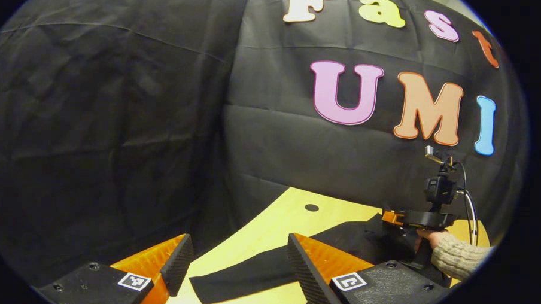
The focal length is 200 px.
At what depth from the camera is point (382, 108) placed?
0.650 metres

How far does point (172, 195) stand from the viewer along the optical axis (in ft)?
2.018

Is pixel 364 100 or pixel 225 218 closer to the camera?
pixel 364 100

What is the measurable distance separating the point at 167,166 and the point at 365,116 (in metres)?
0.777

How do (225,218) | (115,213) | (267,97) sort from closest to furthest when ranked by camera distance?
(115,213), (267,97), (225,218)

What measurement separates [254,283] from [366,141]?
673 mm

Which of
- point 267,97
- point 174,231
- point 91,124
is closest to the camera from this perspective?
point 91,124

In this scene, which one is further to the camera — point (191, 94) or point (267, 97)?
point (267, 97)

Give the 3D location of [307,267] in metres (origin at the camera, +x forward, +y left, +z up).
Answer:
(0.091, -0.025, -0.076)

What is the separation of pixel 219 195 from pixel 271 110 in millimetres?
555

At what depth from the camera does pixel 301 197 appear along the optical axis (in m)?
0.694

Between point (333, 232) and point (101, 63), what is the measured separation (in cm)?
79.8

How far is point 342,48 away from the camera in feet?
2.231

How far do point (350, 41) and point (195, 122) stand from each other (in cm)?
79.0

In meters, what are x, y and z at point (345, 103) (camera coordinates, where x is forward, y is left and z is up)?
(0.719, -0.316, 0.222)

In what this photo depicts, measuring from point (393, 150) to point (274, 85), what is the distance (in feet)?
2.015

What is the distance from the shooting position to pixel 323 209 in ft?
2.034

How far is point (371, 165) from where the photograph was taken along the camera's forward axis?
2.302 feet

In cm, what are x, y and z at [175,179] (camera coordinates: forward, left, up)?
(62.1, 34.4, -11.9)

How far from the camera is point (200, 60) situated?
0.642 m

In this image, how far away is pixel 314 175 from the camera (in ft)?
2.644

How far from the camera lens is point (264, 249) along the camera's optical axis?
0.400 meters

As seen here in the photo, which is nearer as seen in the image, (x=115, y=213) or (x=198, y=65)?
(x=115, y=213)
